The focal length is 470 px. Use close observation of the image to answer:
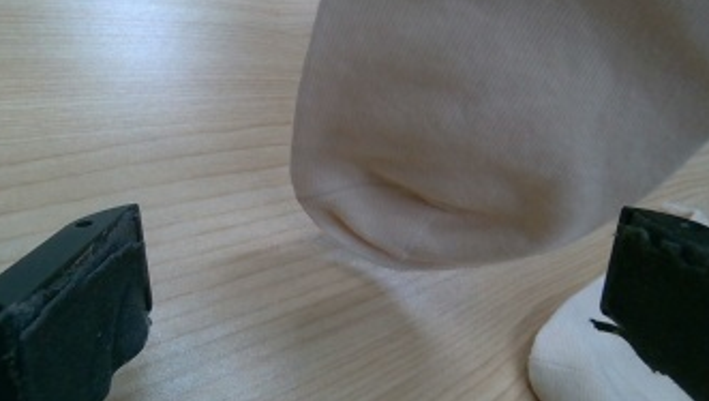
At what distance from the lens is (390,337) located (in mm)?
133

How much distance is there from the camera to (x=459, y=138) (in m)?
0.097

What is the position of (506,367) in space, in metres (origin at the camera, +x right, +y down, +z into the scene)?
(0.046, 0.051, 0.142)

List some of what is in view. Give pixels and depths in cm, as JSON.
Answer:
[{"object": "sock", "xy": [517, 119], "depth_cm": 9.1}]

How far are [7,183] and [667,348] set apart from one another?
150 mm

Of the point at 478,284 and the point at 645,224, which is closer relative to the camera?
the point at 645,224

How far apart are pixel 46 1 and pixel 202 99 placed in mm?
68

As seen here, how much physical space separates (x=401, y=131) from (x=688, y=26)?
0.148 feet

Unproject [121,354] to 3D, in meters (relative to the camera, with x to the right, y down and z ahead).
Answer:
(-0.042, 0.028, 0.080)

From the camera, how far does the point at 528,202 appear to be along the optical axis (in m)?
0.092

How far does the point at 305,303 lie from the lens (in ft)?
0.423

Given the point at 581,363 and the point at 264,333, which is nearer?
the point at 264,333

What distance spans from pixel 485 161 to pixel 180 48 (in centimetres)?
13.0

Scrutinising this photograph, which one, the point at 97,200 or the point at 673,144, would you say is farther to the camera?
the point at 97,200

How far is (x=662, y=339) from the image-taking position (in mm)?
78

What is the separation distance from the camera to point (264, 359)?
11.5 centimetres

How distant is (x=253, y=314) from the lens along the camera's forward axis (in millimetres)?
121

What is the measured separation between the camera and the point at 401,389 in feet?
0.408
